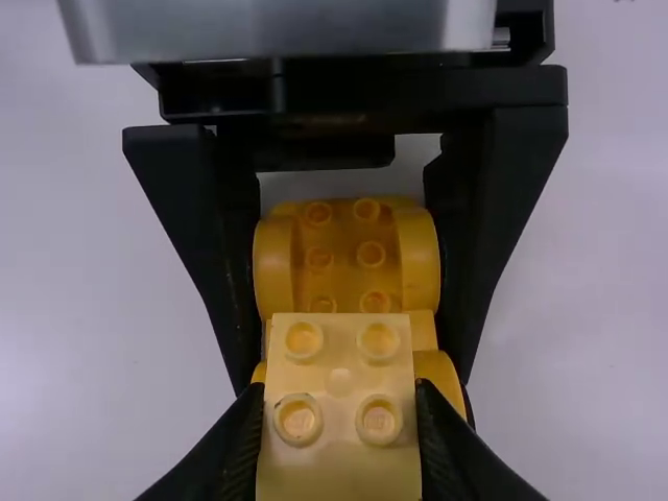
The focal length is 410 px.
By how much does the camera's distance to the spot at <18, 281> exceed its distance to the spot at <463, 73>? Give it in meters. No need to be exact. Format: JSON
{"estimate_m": 0.07}
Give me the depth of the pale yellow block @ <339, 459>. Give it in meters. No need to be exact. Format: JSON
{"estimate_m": 0.08}
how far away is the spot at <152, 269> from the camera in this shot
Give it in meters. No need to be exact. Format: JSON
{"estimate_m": 0.16}
